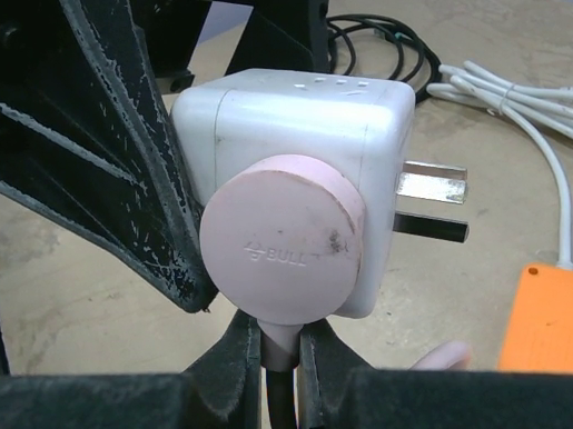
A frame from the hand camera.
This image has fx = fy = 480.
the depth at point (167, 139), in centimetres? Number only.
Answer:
11.2
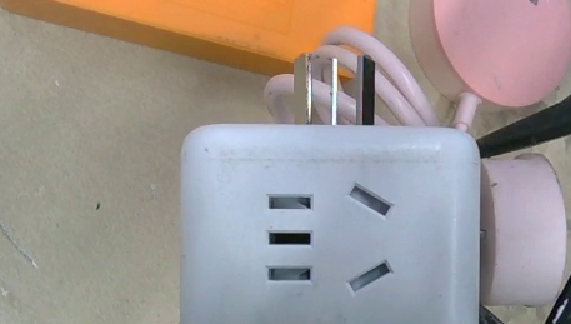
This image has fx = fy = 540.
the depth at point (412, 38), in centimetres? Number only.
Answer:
30.7
